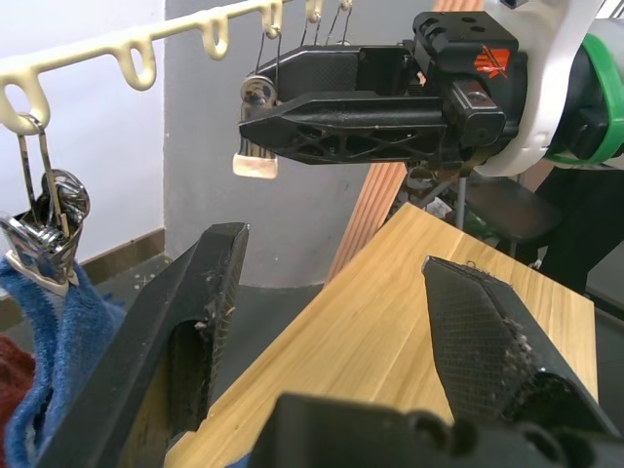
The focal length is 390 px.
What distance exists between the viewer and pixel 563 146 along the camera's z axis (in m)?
0.149

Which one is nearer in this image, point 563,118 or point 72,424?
point 72,424

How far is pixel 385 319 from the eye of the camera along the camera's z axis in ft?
1.232

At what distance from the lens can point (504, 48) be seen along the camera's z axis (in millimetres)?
133

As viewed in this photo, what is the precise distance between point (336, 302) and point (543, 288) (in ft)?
0.839

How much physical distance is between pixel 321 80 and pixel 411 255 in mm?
324

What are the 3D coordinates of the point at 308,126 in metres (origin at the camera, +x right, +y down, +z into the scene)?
(-0.001, -0.036, 0.132)

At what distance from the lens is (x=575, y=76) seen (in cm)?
13.7

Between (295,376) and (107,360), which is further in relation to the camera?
(295,376)

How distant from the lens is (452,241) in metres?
0.482

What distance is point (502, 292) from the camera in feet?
0.258

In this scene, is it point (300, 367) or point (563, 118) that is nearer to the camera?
point (563, 118)

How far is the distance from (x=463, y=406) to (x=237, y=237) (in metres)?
0.058

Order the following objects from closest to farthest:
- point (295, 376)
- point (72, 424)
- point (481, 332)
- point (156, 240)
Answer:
point (72, 424) → point (481, 332) → point (295, 376) → point (156, 240)

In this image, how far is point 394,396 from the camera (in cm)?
31.1

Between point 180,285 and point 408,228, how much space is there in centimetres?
45.7

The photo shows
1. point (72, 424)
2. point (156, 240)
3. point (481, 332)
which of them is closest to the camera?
point (72, 424)

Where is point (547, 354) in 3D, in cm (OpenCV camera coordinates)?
(4.0, 2.1, 6.4)

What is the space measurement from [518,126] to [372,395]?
240 millimetres

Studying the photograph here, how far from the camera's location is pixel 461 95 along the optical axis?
13.0 cm

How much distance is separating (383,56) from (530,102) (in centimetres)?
6.3

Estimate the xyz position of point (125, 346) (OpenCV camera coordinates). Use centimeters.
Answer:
(-2.9, 1.8, 5.9)

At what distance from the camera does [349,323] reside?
368 mm
